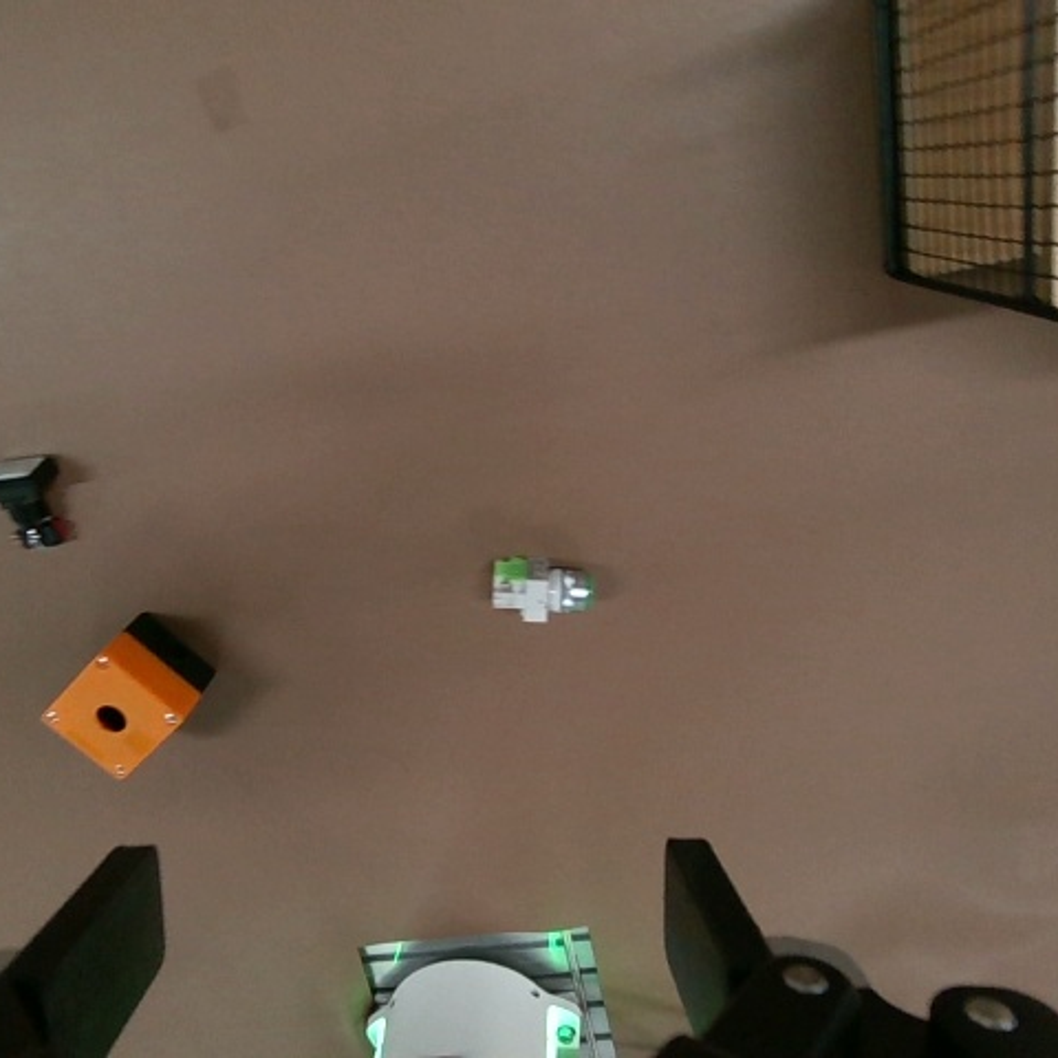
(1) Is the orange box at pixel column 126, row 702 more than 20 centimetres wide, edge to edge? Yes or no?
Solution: No
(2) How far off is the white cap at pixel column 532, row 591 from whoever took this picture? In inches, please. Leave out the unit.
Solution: 21.4
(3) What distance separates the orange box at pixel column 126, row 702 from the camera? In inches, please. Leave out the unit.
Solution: 22.5
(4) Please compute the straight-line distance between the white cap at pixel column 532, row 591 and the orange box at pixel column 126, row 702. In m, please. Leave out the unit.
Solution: 0.282
